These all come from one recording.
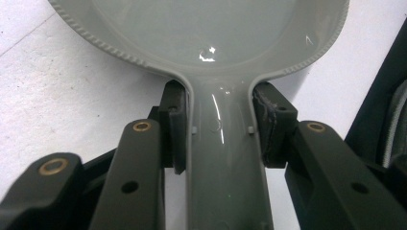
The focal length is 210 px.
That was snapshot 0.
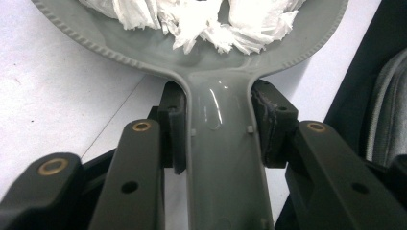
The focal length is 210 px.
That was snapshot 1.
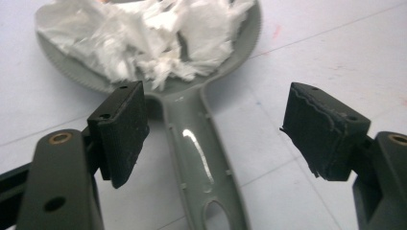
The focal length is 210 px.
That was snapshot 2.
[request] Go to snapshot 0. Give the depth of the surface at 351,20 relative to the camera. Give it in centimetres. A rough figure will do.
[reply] 17
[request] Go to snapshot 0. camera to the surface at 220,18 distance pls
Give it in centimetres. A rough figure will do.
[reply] 14
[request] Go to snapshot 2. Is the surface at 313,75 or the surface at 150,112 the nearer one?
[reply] surface at 150,112
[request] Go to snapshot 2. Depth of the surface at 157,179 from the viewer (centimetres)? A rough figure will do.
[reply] 13
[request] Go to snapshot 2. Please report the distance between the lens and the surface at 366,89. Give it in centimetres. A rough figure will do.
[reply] 17
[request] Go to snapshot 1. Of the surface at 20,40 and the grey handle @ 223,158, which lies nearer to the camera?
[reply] grey handle @ 223,158
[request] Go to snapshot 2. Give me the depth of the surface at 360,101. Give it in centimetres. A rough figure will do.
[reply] 17
